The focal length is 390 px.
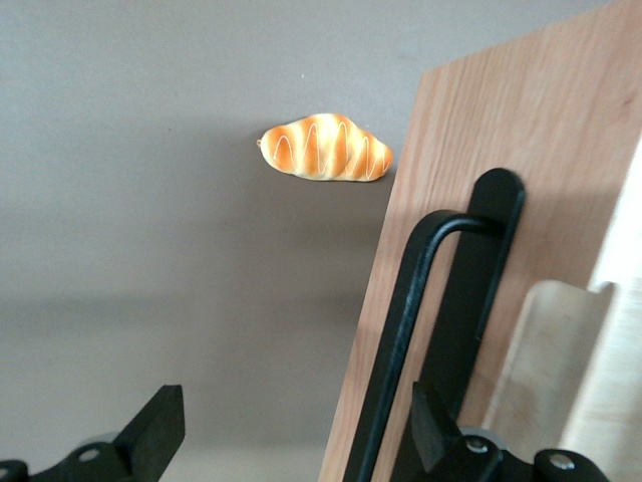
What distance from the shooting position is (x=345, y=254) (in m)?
0.43

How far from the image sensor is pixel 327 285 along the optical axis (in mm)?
430

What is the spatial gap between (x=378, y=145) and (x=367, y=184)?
4.7cm

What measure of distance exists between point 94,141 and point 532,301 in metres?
0.35

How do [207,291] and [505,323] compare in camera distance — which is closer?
[505,323]

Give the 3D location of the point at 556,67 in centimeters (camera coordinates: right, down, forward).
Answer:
(8.7, -6.7, 14.4)

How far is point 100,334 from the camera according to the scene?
372 mm

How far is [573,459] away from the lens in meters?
0.09

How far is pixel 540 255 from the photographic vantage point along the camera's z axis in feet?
0.46

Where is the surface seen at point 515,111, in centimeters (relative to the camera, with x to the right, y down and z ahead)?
(7.9, -5.6, 16.0)

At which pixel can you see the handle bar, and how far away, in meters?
[402, 332], 0.157 meters

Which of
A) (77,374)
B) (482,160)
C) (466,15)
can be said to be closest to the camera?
(482,160)

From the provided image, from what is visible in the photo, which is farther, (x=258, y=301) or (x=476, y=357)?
(x=258, y=301)

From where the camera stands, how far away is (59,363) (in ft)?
1.20

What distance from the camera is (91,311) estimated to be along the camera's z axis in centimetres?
36.5

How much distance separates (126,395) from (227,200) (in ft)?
0.73

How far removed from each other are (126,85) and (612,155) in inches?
13.86

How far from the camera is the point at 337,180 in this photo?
0.39 m
